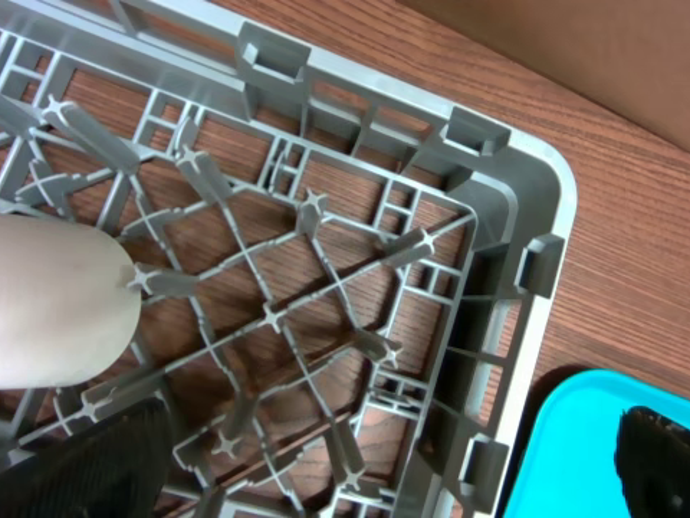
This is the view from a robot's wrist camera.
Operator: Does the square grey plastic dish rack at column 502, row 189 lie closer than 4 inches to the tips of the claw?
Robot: nope
